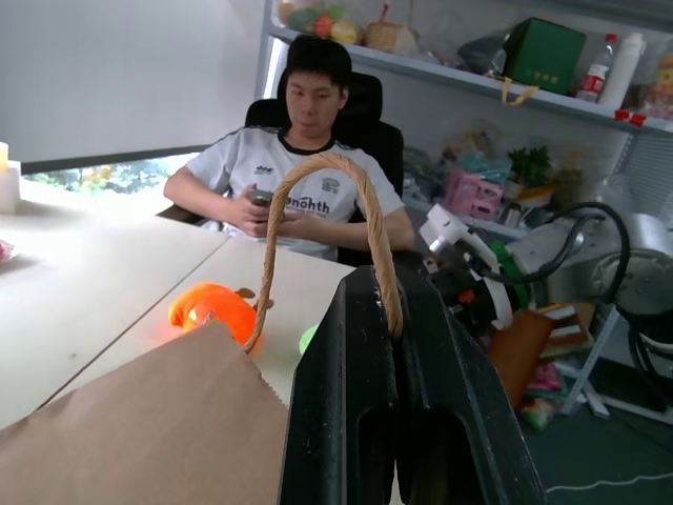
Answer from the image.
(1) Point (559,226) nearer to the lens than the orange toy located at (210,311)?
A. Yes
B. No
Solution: A. Yes
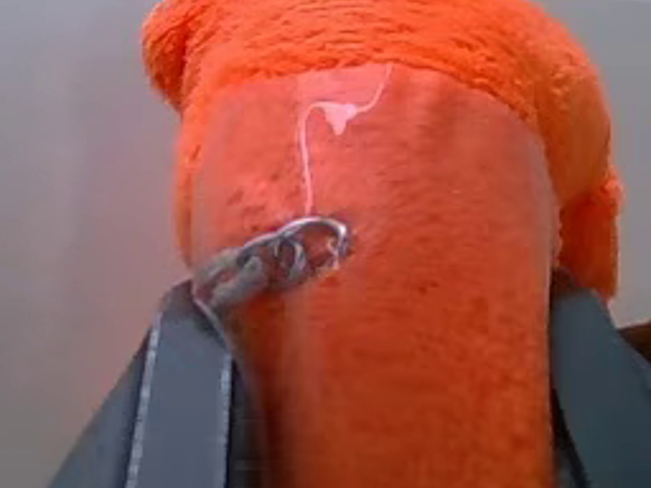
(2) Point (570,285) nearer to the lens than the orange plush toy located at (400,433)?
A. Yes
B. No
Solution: B. No
